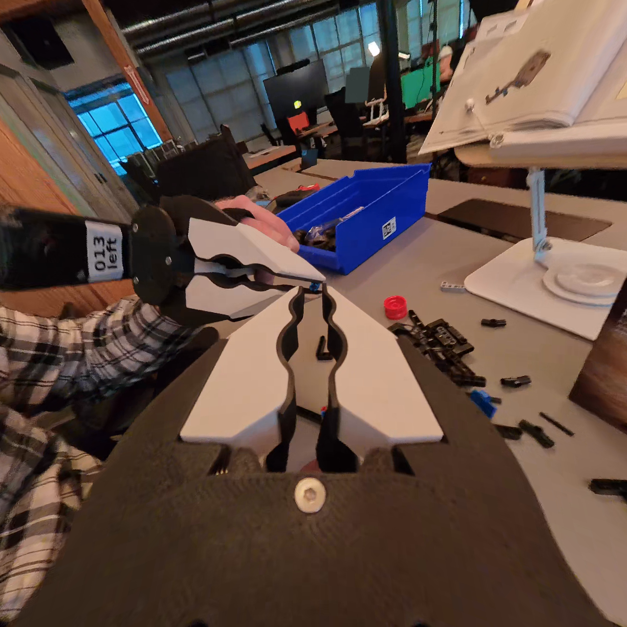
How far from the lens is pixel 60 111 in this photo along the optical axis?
4067mm

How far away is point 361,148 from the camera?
243.9 centimetres

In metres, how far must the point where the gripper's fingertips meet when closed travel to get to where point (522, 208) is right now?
0.553

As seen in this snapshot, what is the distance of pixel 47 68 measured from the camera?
4.098m

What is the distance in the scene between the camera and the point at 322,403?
11.96 inches

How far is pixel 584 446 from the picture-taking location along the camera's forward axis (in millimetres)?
204

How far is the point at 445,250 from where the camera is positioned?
0.465 m

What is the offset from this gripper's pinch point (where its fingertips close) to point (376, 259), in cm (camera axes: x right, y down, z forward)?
(12.1, -9.1, 36.1)

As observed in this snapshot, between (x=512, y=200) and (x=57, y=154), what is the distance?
5.142 meters

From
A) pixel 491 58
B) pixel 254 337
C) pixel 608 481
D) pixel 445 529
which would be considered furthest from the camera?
pixel 491 58

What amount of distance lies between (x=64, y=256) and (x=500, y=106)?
415mm

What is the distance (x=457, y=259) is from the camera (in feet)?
1.425

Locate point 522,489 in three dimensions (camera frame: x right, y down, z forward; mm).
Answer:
(43, 36, 54)

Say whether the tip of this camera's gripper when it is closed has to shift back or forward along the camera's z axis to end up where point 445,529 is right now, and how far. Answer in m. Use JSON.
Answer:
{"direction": "back", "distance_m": 0.107}

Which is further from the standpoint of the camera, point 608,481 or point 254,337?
point 608,481

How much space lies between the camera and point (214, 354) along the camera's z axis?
87mm

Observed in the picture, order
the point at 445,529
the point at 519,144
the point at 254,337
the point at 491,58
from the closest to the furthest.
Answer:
the point at 445,529
the point at 254,337
the point at 519,144
the point at 491,58

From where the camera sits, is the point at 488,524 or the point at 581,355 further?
the point at 581,355

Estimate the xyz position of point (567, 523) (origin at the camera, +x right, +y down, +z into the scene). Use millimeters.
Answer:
(170, 141, 176)

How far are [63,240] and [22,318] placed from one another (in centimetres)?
27.5

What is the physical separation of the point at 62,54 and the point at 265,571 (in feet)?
22.467

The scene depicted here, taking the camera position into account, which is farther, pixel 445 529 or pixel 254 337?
pixel 254 337

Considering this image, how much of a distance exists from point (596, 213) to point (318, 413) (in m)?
0.532

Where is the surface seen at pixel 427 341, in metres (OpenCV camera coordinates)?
(0.136, 0.033, 0.314)

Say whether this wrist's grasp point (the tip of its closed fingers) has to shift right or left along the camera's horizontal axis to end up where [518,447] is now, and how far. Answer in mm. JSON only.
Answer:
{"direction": "right", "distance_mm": 168}

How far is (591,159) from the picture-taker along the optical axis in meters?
0.225

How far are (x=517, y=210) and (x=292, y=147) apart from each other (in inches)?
64.68
